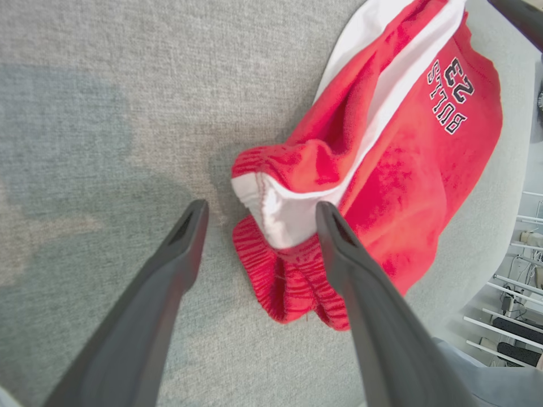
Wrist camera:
Relative to the camera, point (x=448, y=183) sits at a depth of 24.2cm.
The z-distance from the camera to point (x=76, y=51) is 9.3cm.
Point (x=534, y=245) appears at a camera distance of 249.1cm.
From the lens, point (x=224, y=35) is about 12.6cm away.
As far as I can tell, point (x=400, y=239) is 19.1cm from the camera.
Seen from the camera, point (x=208, y=299) lies at a depth of 14.6cm.
Point (x=433, y=299) lies at roughly 35.4cm from the camera.
Straight-line distance, point (x=534, y=245) to point (x=224, y=35): 334.5cm.
